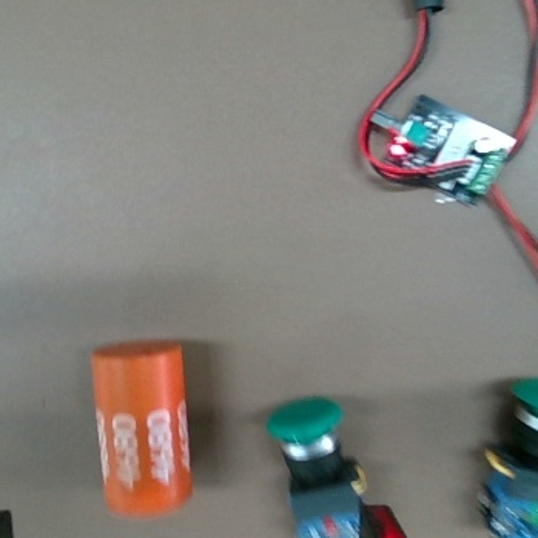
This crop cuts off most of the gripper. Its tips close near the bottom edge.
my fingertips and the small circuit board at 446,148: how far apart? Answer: 21.1 centimetres
